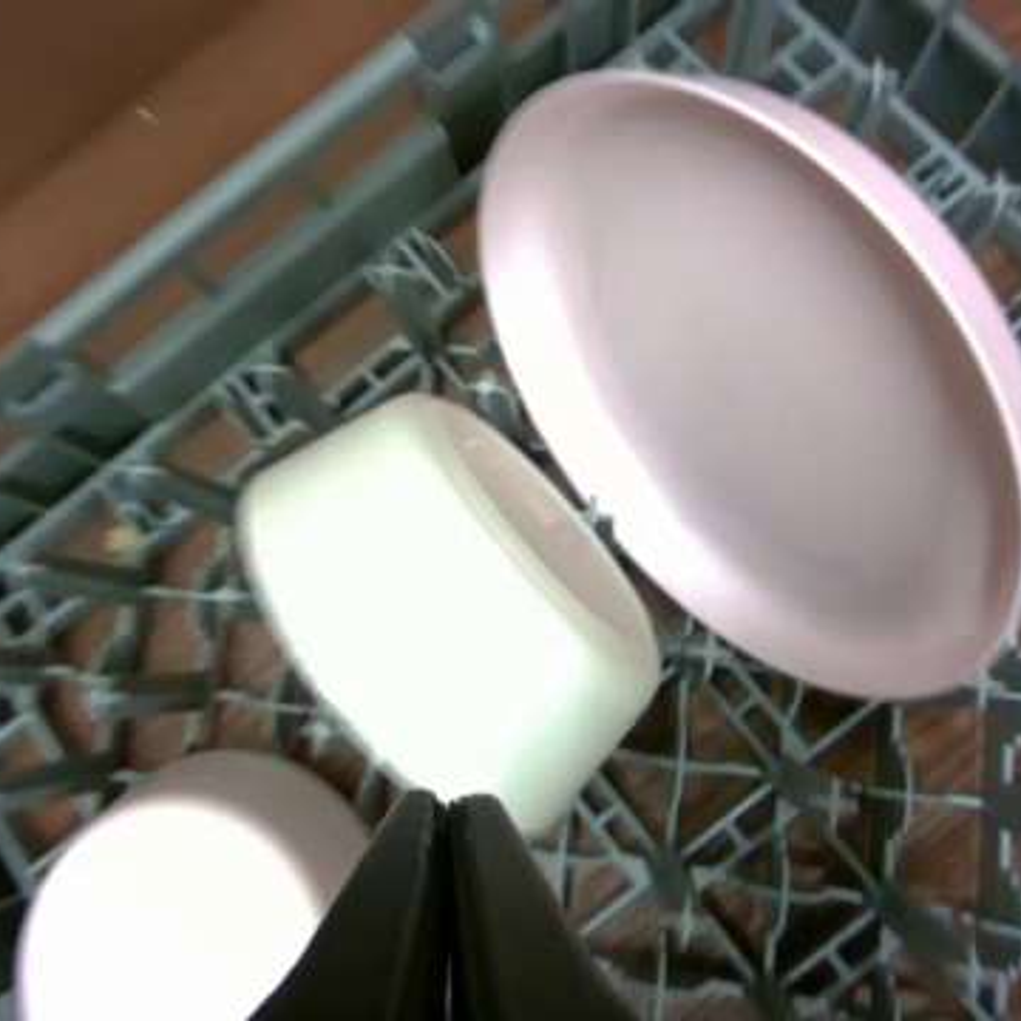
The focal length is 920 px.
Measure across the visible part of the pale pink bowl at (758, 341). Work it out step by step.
True size ≈ 16.6 cm
Opposite edges: (554, 85), (992, 657)
Size in pixels = √((992 - 554)² + (657 - 85)²) = 720 px
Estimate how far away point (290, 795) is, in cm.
29.7
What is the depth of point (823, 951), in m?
0.311
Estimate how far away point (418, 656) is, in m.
0.190
